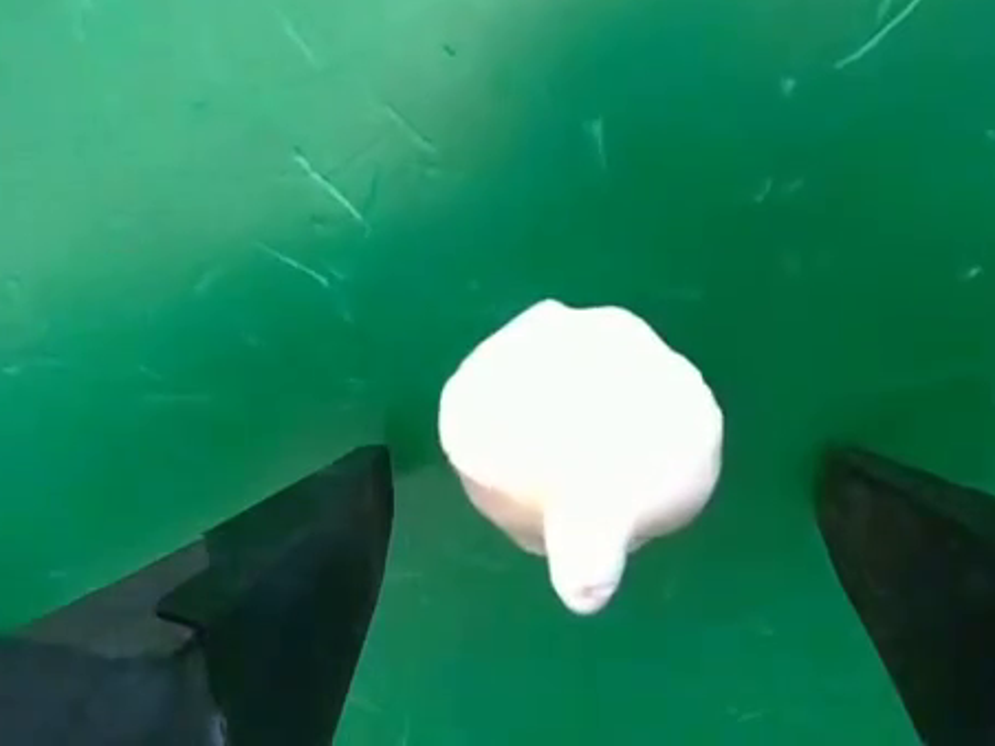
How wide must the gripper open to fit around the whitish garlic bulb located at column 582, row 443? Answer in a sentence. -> The whitish garlic bulb located at column 582, row 443 has a width of 3.4 cm.
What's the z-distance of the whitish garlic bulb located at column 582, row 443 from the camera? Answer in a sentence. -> The camera sees the whitish garlic bulb located at column 582, row 443 at a depth of 8.5 cm.
